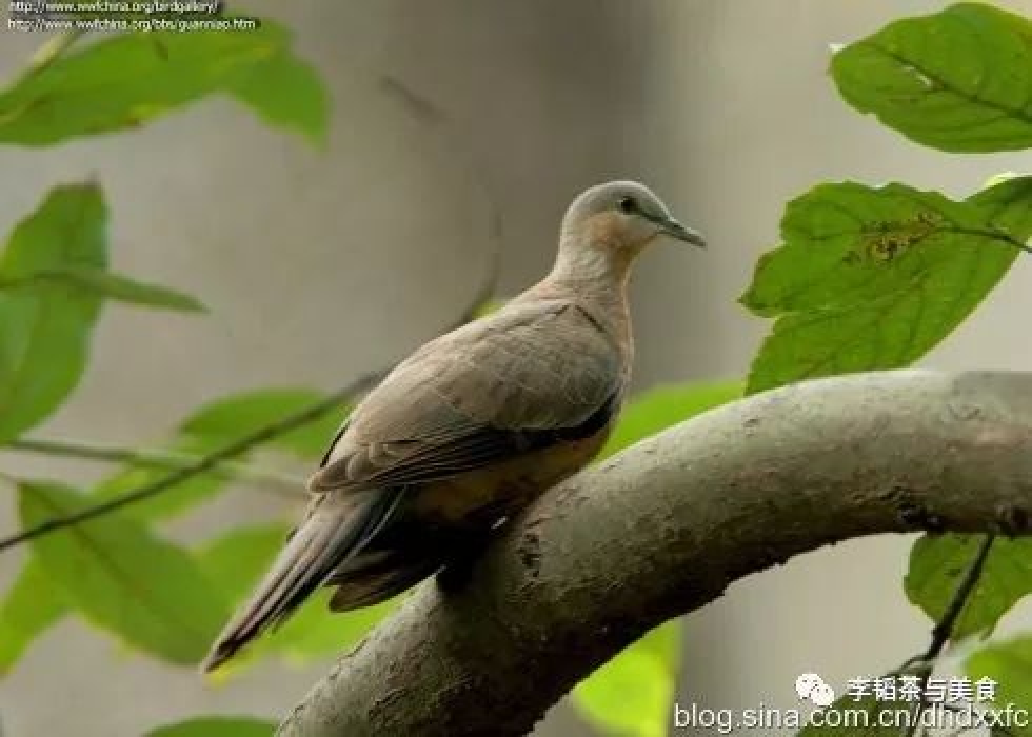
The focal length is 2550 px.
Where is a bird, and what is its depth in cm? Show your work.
Pixel: (468, 426)
Opposite edges: (207, 670), (670, 215)
Size in the image = √((670 − 207)² + (670 − 215)²) = 649 px
True size ≈ 28.0 cm
Distance from the camera = focal length × true size ÷ size in the image = 2550 × 28.0 ÷ 649 = 110.0 cm
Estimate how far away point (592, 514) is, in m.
0.92
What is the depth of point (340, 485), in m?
1.06
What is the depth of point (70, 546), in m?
1.14
